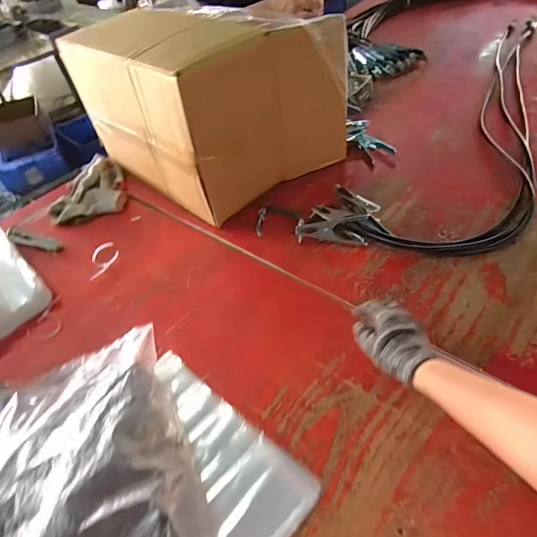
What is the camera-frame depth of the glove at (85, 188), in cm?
96.3
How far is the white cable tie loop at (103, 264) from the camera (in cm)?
80.3
